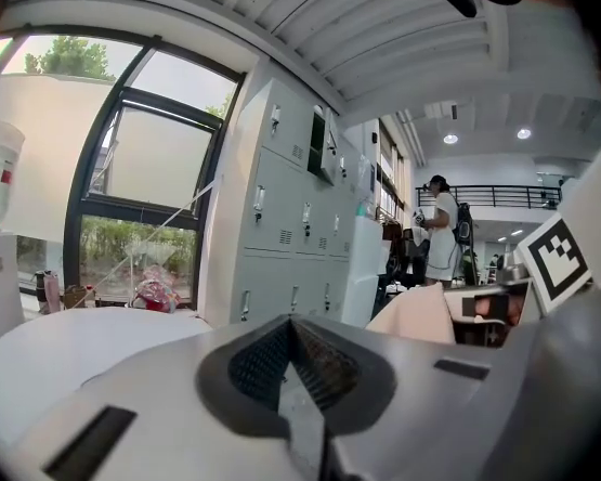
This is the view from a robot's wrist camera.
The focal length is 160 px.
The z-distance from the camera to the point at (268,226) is 70.0 cm.
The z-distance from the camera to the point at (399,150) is 512.7 cm.
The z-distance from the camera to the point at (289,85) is 127.9 cm.
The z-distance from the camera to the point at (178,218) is 97.8 cm.
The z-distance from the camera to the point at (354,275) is 122.1 cm.
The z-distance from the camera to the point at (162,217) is 90.2 cm.
